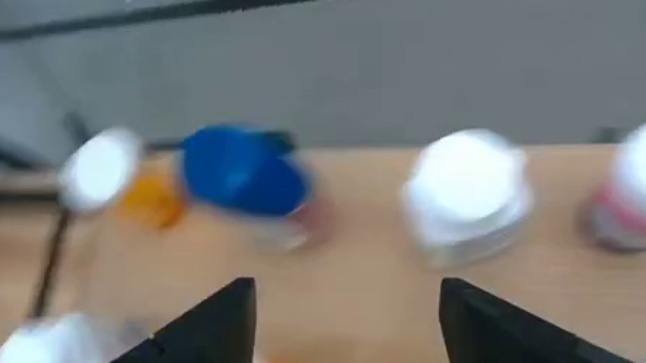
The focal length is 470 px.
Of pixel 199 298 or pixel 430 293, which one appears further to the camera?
pixel 199 298

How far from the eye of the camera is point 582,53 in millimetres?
1366

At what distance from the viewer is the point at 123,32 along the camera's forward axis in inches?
75.91

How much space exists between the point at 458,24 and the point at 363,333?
1.43 meters

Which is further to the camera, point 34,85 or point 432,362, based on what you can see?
point 34,85

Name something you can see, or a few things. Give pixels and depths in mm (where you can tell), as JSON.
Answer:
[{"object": "orange bottle", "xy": [115, 175], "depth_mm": 270}, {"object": "rounded blue bottle", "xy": [239, 169], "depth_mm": 218}, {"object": "white-capped clear bottle", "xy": [470, 188]}]

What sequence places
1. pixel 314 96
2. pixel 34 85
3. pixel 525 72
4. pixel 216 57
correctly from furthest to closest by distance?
1. pixel 34 85
2. pixel 216 57
3. pixel 314 96
4. pixel 525 72

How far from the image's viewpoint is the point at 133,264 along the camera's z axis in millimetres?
324

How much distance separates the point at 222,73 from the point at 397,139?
69.2 cm

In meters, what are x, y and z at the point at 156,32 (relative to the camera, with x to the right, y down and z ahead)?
(-0.652, -0.580, 1.869)

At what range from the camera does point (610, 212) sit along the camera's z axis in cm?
21.7

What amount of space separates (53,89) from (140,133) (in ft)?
1.80

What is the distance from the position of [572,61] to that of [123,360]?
152.9cm

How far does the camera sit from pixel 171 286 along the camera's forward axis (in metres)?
0.31

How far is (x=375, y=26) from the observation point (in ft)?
5.21

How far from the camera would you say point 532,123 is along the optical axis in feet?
4.33

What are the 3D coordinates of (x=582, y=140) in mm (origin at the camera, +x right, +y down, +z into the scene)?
(681, -105, 1265)

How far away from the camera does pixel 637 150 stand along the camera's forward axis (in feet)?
0.62
